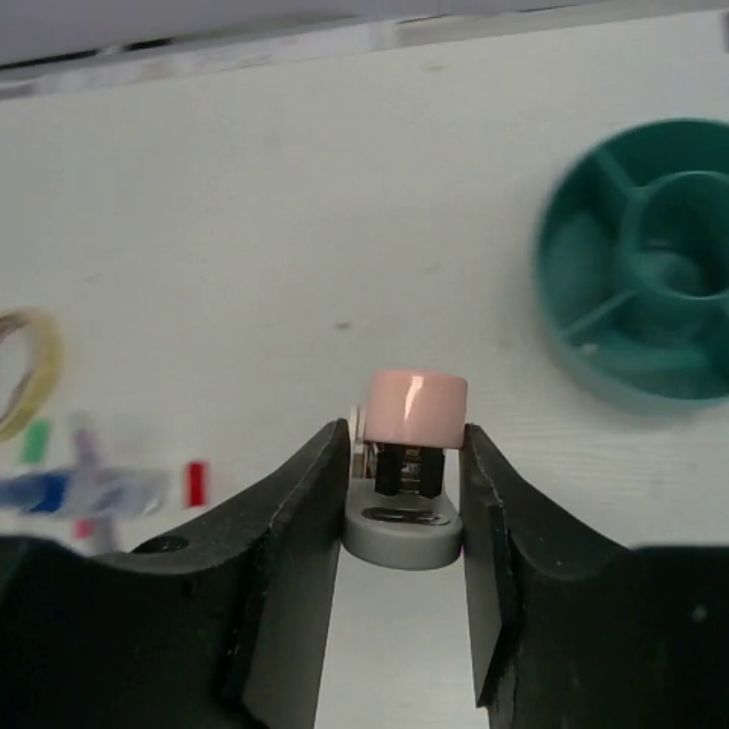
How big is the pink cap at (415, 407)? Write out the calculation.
Real size ≈ 2.3 cm
Endpoints: (367, 404), (465, 412)
Apparent size = √((465 - 367)² + (412 - 404)²) = 98 px
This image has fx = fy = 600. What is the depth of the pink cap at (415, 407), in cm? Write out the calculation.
Depth = focal length · real size / apparent size = 600 · 2.3 / 98 = 14.1 cm
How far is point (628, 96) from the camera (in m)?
0.414
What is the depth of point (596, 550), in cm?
7.4
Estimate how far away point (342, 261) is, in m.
0.425
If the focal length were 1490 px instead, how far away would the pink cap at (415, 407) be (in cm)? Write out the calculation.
Depth = focal length · real size / apparent size = 1490 · 2.3 / 98 = 35.0 cm
